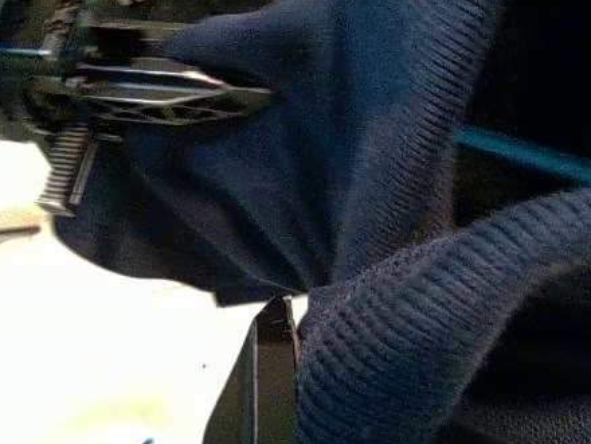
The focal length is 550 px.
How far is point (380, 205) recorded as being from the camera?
2.92 inches

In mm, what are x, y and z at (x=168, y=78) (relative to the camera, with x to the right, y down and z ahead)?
(-40, -45, 169)

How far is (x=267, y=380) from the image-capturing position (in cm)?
7.3

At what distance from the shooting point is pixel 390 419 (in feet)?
0.19

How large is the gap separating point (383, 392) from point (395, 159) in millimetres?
30

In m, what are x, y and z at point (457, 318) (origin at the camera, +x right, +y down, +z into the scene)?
(0.016, 0.010, 0.056)

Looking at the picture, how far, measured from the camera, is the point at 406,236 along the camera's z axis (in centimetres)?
7.4

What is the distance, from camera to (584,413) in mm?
100

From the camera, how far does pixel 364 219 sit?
7.7 centimetres

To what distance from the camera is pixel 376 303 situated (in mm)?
59

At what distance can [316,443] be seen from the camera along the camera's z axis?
0.06 metres

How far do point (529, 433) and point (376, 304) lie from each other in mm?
61

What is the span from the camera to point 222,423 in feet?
0.24

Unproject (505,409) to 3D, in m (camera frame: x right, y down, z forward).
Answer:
(0.038, 0.035, 0.101)

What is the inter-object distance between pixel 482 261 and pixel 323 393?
0.073 ft

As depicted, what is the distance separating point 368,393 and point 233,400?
2.4cm

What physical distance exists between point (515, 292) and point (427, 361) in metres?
0.01
